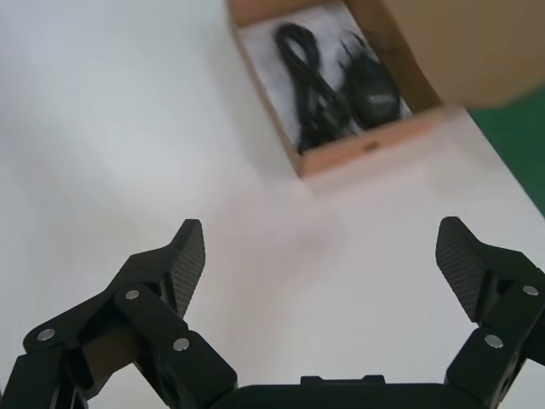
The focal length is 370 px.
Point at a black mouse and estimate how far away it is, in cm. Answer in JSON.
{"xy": [371, 93], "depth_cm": 44.2}
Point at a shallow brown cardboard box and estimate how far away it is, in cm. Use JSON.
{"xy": [469, 53], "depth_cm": 42.4}
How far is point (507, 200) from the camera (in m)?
0.449
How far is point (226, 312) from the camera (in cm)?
38.8
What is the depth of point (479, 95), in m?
0.410
